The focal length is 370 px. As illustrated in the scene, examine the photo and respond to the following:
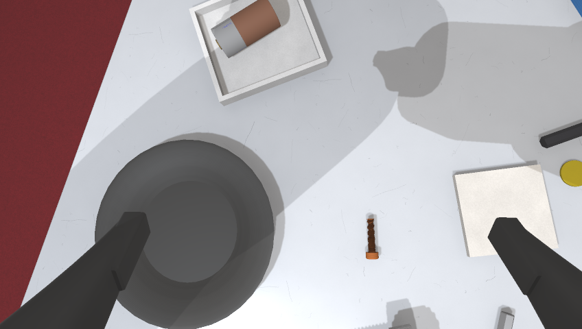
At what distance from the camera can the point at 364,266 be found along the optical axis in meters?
0.274

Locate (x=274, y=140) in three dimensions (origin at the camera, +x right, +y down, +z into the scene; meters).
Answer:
(-0.013, -0.019, 0.295)

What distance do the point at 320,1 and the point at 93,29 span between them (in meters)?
1.261

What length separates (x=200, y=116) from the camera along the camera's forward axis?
1.004 ft

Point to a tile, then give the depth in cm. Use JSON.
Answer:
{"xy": [502, 201], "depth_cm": 26.3}

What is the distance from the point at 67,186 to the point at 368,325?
0.889 ft

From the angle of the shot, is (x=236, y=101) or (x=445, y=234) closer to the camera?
(x=445, y=234)

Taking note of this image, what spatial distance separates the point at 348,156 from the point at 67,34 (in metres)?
1.389

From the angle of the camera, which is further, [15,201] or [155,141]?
[15,201]

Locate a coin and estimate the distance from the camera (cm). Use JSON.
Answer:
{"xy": [572, 173], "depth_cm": 26.3}

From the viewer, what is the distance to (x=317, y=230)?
11.10 inches

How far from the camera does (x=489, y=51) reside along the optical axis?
283 mm

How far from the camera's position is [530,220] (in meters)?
0.259

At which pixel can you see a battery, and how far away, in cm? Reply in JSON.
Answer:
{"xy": [246, 27], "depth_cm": 28.2}

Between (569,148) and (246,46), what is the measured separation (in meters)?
0.255

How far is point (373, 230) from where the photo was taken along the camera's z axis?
0.887ft

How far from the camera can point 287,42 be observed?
302 mm

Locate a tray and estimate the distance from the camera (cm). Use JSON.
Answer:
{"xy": [263, 55], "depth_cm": 30.3}

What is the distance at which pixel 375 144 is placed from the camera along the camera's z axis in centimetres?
28.5

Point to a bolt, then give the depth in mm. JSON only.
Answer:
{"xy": [371, 241], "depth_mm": 269}

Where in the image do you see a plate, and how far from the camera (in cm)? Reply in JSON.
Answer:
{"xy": [191, 232], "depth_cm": 29.0}

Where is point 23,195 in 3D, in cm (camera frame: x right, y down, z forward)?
(-90.4, 10.6, 123.6)

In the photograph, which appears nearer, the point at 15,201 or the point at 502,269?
the point at 502,269
